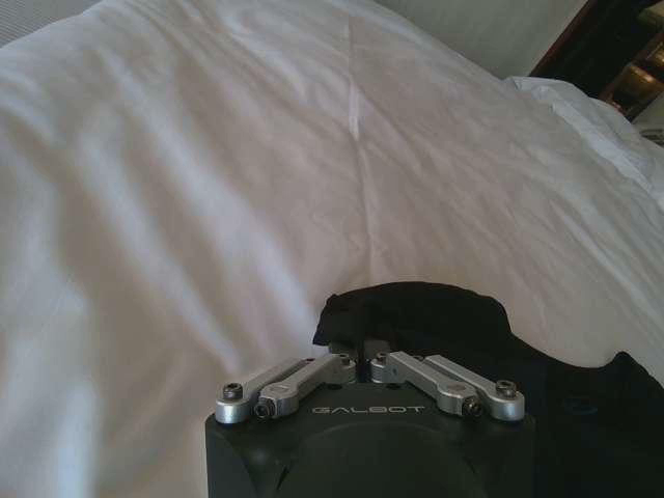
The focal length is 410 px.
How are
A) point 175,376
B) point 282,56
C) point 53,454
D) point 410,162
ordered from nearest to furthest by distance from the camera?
point 53,454 → point 175,376 → point 410,162 → point 282,56

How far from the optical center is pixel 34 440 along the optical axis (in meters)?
0.139

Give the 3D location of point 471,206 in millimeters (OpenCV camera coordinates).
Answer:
(150, -53, 448)

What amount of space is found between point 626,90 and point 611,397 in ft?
7.625

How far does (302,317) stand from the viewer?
23.3 cm

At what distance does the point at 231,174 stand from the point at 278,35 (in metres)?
0.356

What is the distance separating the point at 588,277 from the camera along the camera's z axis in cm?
47.0

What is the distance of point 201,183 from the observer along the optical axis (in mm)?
276

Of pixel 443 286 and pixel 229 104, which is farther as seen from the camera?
pixel 229 104

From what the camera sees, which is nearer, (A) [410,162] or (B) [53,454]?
(B) [53,454]

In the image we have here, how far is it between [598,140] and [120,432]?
1.349 m

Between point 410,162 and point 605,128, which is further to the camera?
point 605,128

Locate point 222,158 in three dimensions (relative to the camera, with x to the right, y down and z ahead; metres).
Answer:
(-0.083, -0.072, 0.303)

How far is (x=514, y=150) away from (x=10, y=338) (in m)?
0.710

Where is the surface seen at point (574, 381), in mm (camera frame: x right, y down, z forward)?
(190, 100, 322)

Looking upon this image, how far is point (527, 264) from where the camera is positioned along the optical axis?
412 millimetres

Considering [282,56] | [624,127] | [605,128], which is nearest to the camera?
[282,56]

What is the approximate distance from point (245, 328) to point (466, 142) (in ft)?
1.640

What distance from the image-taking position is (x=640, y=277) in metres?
0.551

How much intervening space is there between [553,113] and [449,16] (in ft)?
7.023

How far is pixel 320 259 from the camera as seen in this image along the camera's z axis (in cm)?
26.6

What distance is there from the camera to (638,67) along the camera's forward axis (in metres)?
1.997

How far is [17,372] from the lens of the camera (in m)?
0.152
